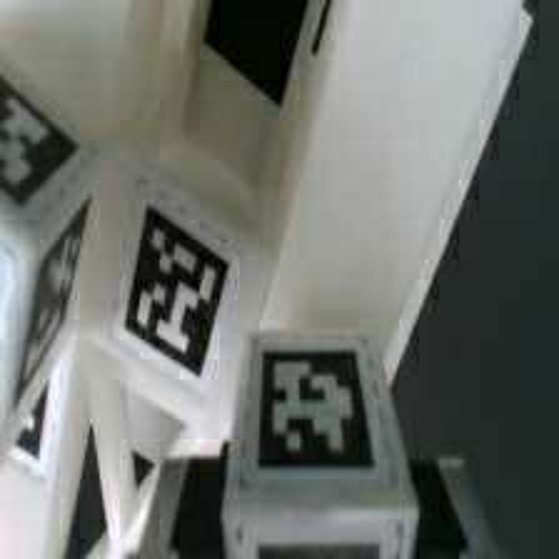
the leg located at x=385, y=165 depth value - 87 millimeters
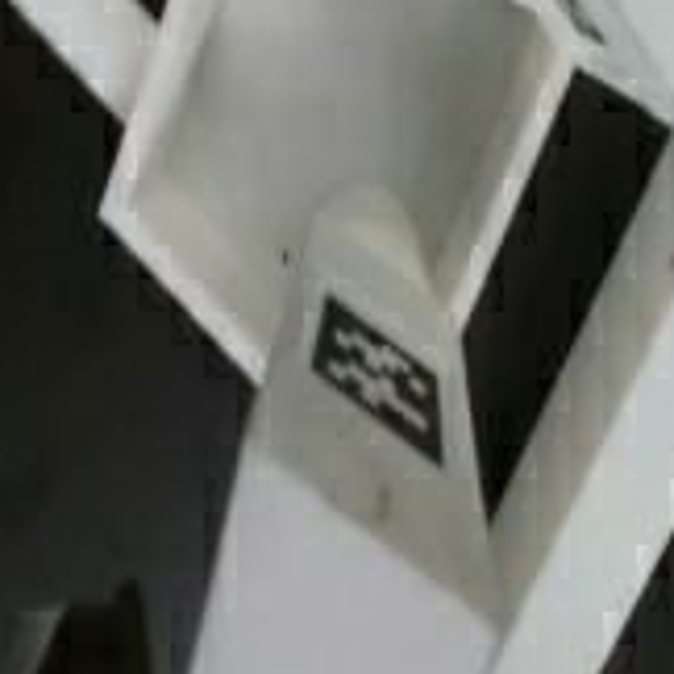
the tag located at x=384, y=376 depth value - 100 millimeters
